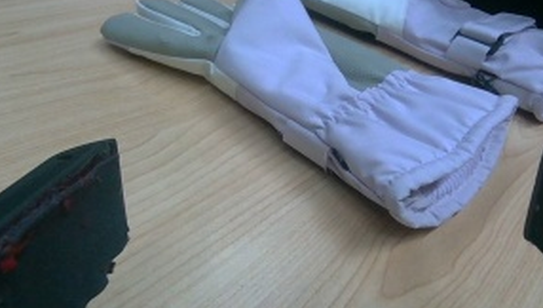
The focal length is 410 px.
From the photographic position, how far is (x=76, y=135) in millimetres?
201

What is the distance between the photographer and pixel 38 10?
0.316 meters

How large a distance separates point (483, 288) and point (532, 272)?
2.6cm

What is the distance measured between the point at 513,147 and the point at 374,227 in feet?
0.392

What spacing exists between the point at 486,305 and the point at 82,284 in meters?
0.138

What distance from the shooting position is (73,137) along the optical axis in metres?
0.200

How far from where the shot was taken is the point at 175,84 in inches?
9.85

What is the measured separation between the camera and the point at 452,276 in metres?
0.158

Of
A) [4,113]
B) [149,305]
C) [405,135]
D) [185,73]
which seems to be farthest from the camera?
[185,73]

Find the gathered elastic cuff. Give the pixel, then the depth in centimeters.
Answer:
(430, 137), 17.5 centimeters

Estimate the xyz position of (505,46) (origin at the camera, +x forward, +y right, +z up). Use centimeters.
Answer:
(27.4, 16.1, 7.4)

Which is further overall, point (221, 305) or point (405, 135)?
point (405, 135)

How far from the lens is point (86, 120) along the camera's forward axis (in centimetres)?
21.2

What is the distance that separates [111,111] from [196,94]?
4.8 cm

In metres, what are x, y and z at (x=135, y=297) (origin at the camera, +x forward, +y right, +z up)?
(0.138, -0.045, -0.047)

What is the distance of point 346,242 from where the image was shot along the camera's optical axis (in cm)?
16.6

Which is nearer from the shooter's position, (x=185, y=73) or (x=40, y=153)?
(x=40, y=153)

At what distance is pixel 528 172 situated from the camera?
0.216m
